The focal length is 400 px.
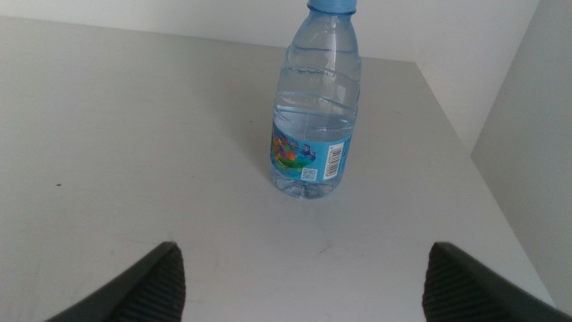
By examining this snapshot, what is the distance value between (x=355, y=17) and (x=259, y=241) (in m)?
0.396

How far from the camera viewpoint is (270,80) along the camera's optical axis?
0.519 meters

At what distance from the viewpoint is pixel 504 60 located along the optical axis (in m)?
0.600

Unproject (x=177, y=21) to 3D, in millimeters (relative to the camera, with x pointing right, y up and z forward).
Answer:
(-158, 202, 592)

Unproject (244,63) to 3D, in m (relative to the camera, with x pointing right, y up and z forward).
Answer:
(-0.056, 0.131, 0.551)

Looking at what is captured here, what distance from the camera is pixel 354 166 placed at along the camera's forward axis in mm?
387

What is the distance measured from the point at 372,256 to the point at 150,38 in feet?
1.506

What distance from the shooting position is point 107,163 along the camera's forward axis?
1.160 ft

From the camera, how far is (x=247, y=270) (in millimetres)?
277

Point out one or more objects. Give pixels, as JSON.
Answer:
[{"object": "water bottle", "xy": [312, 116]}]

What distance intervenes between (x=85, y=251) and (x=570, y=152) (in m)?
0.514

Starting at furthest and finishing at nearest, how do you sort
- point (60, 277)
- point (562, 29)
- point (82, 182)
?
point (562, 29)
point (82, 182)
point (60, 277)

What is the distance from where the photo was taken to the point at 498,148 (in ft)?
2.044

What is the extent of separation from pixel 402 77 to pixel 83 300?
1.796ft

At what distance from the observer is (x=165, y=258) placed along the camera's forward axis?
0.334 ft

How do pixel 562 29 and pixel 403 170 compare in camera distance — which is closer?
pixel 403 170

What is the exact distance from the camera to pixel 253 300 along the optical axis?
0.851 feet

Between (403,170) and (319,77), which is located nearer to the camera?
(319,77)
